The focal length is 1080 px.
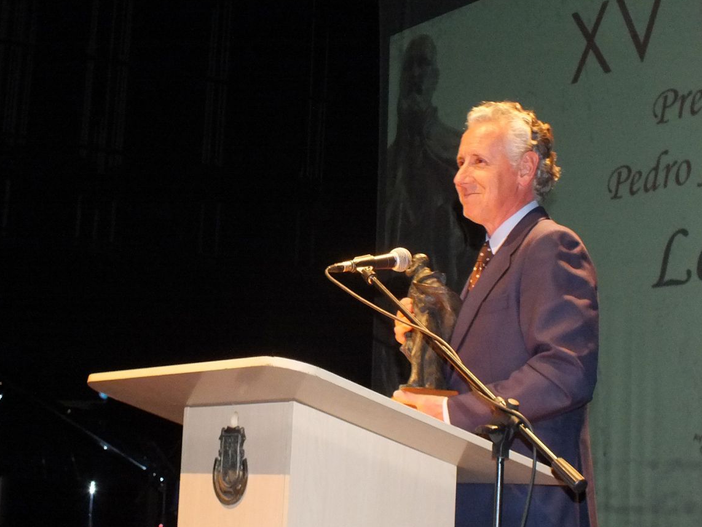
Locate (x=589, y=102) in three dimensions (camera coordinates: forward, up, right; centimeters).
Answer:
(434, 64, 95)

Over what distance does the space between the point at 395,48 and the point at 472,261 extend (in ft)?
3.73

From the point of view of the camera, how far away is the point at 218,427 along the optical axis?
5.74ft

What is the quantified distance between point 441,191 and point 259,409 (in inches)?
135

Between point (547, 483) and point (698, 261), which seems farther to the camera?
point (698, 261)

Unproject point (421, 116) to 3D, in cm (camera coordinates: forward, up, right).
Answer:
(508, 69, 33)

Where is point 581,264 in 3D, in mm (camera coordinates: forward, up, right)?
(2114, -1, 445)

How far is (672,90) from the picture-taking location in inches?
157

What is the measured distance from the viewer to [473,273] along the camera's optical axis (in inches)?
91.1

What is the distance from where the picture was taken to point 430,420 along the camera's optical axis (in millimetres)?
1597

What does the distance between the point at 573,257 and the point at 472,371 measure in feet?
0.97

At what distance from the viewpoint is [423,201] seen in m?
5.07

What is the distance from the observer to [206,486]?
5.72 ft

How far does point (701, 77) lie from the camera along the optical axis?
388cm

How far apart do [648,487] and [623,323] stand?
603mm

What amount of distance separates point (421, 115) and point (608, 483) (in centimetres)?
190

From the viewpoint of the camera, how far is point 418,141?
5094 mm

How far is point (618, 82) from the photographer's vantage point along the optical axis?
422 centimetres

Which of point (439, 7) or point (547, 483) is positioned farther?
point (439, 7)

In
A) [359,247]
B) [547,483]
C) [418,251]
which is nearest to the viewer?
[547,483]

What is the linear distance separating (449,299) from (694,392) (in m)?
1.93

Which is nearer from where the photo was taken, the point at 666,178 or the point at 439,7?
the point at 666,178

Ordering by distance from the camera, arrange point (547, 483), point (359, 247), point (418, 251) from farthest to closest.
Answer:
1. point (359, 247)
2. point (418, 251)
3. point (547, 483)
